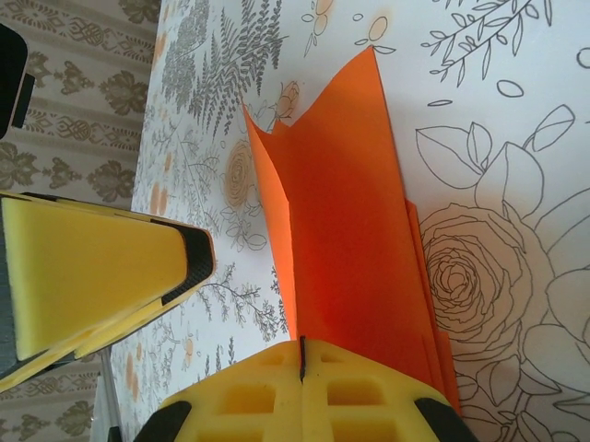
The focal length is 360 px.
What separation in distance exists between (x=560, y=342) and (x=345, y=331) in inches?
2.31

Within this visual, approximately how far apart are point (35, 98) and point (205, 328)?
47.6 centimetres

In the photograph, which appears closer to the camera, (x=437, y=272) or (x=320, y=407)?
(x=320, y=407)

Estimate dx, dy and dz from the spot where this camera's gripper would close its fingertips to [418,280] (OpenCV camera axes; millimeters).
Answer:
(31, -19, 4)

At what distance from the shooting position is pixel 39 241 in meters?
0.08

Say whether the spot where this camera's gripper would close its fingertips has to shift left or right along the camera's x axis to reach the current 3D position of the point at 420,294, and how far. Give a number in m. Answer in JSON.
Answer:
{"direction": "right", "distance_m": 0.032}

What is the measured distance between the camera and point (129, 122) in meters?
0.57

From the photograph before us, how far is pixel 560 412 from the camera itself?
0.07 metres

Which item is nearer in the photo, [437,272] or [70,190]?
[437,272]

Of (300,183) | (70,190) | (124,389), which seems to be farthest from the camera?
(70,190)

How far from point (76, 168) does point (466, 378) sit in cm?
60.3

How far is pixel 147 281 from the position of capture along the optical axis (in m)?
0.09

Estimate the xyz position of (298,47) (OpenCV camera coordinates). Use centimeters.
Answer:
(0.0, -8.1, 16.7)

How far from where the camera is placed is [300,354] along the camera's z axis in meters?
0.08

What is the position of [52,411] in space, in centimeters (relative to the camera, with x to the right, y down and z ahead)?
(-40.9, 31.7, 59.2)

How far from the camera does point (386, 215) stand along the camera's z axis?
109mm

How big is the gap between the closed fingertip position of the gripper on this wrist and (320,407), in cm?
3.3

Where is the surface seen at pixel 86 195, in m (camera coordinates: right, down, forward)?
(-0.330, -0.039, 0.557)

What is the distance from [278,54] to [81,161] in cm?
48.3

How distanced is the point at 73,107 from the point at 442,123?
0.58 meters

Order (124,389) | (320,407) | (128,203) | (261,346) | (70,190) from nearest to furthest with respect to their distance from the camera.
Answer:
(320,407) → (261,346) → (124,389) → (70,190) → (128,203)

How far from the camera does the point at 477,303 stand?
86mm

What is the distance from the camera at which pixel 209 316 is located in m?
0.23

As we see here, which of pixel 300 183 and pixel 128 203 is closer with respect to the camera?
pixel 300 183

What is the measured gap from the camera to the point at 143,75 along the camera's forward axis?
0.57 meters

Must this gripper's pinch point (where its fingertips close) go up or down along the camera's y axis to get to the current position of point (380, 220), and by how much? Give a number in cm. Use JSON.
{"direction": "up", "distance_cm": 3.6}
